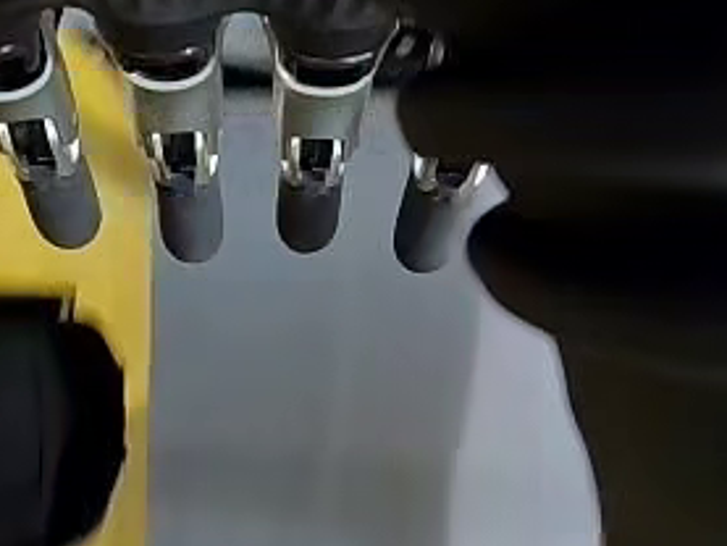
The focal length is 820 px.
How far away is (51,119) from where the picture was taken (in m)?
0.146

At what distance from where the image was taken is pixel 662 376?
6.5cm

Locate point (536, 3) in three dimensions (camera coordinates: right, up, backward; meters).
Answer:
(0.010, 0.016, -0.060)

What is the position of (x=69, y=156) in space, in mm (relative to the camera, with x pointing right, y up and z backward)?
(-57, 23, -160)

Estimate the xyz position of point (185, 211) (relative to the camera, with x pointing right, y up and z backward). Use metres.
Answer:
(-0.039, 0.014, -0.184)

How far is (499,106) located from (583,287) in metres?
0.014

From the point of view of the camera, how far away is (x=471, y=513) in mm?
755

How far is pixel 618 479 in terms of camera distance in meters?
0.071

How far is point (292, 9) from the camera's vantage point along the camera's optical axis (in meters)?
0.107

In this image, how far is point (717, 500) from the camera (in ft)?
0.213

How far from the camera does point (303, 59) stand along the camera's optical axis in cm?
14.8

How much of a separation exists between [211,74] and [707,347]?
0.368 ft

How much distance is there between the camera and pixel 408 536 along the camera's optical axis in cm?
75.3

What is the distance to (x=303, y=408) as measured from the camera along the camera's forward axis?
0.752 m
